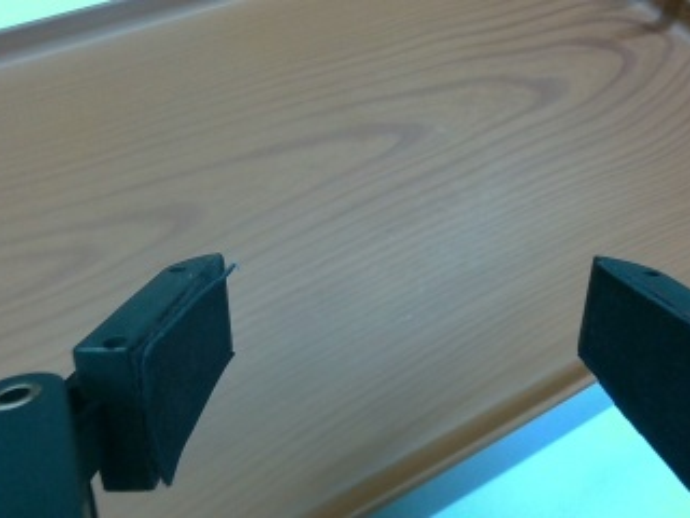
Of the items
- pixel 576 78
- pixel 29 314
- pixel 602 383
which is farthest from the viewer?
pixel 576 78

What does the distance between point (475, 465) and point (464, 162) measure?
0.119 m

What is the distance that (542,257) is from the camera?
0.559 ft

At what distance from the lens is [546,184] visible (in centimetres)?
18.8

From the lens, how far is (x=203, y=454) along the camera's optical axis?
13.9 cm

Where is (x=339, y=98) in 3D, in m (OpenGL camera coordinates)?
(-0.002, 0.075, -0.218)

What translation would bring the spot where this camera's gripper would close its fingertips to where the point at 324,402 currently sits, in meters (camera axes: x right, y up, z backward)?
(-0.020, -0.037, -0.033)

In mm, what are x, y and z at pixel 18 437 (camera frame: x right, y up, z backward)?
(-38, -21, -56)

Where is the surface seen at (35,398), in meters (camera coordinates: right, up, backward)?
(-0.041, -0.018, -0.063)

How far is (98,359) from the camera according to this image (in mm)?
66

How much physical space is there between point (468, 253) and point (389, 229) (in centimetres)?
3.1

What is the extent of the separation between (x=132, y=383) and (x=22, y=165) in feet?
0.597

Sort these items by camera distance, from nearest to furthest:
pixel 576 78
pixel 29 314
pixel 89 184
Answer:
pixel 29 314 < pixel 89 184 < pixel 576 78

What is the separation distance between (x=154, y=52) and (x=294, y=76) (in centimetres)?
7.5

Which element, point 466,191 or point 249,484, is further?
point 466,191

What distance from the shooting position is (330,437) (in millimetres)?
141

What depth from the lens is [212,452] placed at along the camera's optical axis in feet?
0.458

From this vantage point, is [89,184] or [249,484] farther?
[89,184]

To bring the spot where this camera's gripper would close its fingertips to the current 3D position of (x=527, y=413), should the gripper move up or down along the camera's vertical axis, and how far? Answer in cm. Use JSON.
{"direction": "down", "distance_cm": 3.7}

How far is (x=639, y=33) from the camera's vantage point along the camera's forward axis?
0.778 ft

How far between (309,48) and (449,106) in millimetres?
79

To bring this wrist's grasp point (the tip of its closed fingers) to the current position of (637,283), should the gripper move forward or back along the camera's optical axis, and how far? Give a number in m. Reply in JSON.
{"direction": "back", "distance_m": 0.031}

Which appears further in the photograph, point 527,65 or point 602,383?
point 527,65

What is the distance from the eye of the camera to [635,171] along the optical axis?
7.49 inches

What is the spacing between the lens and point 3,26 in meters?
0.250

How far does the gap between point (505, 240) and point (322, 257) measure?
69 mm

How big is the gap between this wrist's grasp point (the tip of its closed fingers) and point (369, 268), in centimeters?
5.7
